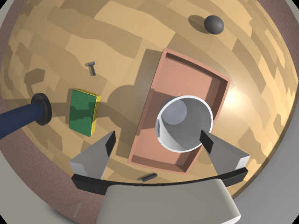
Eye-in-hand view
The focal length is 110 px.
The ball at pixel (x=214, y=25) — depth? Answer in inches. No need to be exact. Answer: 5 inches
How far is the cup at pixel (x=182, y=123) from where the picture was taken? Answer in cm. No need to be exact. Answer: 21 centimetres
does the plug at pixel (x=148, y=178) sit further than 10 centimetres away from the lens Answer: yep
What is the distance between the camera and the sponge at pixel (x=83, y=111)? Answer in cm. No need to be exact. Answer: 19 centimetres
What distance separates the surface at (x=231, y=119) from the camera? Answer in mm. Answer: 226 millimetres
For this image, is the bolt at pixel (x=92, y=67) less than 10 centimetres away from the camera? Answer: nope
